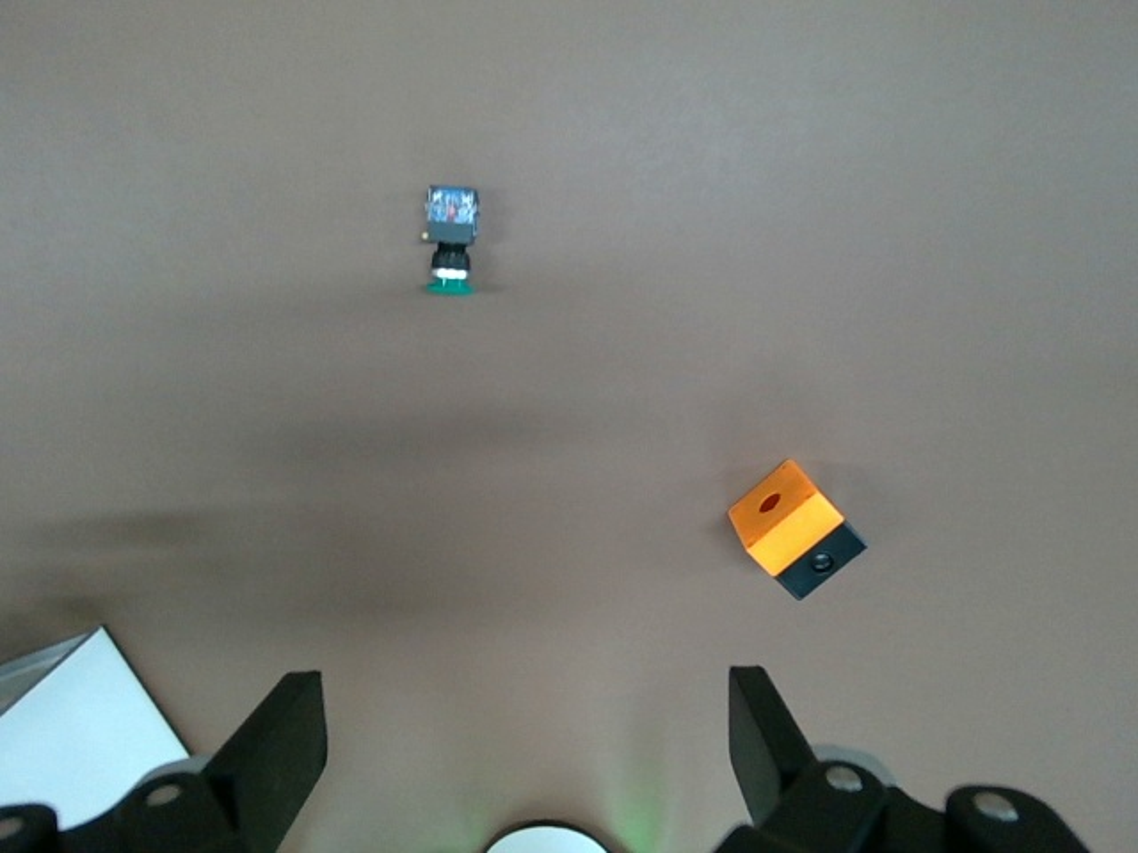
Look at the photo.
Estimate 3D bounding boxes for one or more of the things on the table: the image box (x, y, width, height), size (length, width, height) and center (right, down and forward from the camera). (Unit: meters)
1. small blue toy figure: [423, 187, 55, 108], [0.074, 0.039, 0.029], [-0.087, -0.142, 0.523] m
2. orange and black block: [729, 460, 137, 139], [0.072, 0.071, 0.076], [0.183, 0.080, 0.565] m

